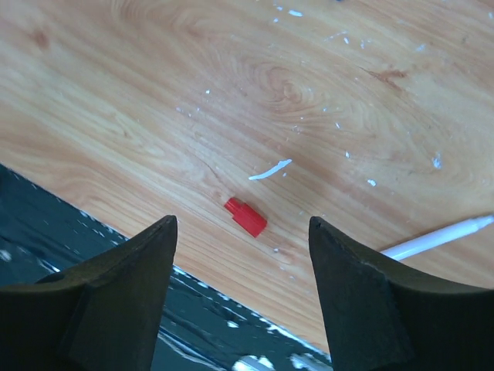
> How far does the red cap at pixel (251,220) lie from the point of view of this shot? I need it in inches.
8.7
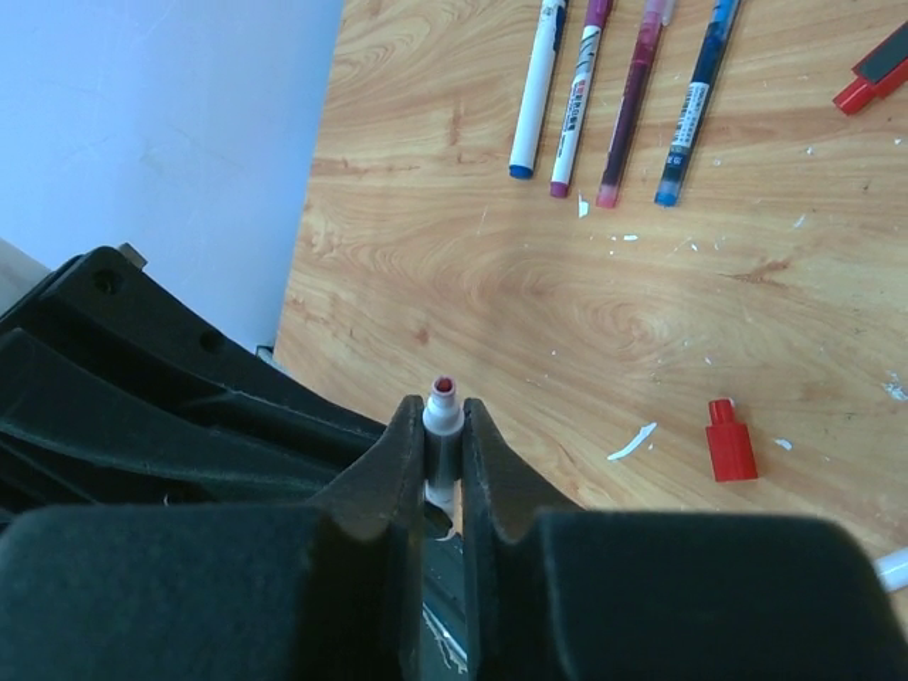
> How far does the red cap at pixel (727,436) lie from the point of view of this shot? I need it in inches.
8.9
